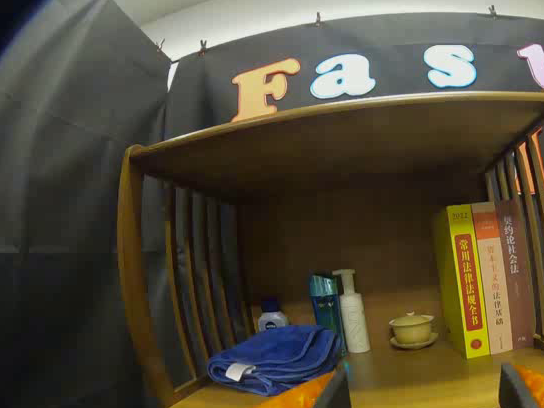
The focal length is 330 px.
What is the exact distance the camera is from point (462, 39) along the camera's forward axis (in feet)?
3.466

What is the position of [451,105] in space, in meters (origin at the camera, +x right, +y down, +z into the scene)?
(0.215, -0.155, 0.361)

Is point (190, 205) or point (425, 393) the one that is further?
point (190, 205)

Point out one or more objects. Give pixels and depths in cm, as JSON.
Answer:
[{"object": "worktop", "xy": [414, 394], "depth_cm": 33.6}]

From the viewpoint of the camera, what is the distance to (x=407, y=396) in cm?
33.7

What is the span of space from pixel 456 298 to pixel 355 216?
32.6 centimetres

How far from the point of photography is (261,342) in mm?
528

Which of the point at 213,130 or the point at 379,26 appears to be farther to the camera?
the point at 379,26

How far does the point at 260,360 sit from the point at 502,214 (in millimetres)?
499

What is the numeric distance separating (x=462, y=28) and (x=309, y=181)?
3.730ft

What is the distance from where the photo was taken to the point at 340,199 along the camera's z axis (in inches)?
29.65

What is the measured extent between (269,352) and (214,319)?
173 millimetres

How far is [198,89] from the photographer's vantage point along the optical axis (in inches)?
55.99

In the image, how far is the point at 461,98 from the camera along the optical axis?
34.5 centimetres

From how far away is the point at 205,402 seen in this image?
0.426 m

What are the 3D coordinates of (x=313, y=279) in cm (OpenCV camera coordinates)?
(8.0, 17.5, 65.2)

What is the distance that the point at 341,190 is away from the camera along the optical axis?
758 millimetres

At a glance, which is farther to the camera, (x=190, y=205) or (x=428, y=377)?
(x=190, y=205)
